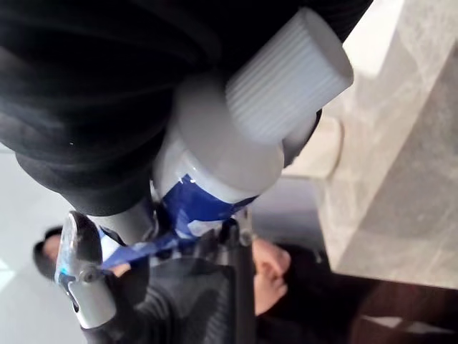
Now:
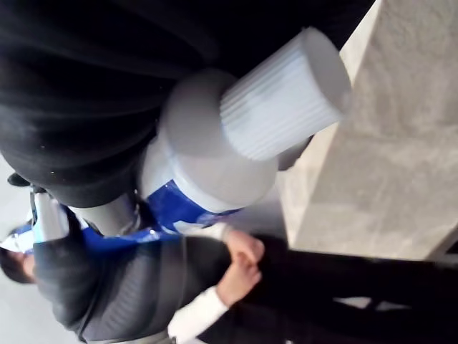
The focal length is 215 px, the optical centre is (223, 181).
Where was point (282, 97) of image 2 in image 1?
moved
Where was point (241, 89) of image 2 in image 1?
moved
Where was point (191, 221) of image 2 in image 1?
on the gripper
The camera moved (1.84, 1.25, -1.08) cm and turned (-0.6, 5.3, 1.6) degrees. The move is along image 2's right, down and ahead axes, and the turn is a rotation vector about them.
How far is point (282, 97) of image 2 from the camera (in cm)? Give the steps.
Same point in image 1: it moved, so can't triangulate
Depth by eye ≈ 6.2 cm
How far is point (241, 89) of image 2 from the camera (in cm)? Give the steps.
Same point in image 1: it moved, so can't triangulate
Depth by eye ≈ 6.8 cm
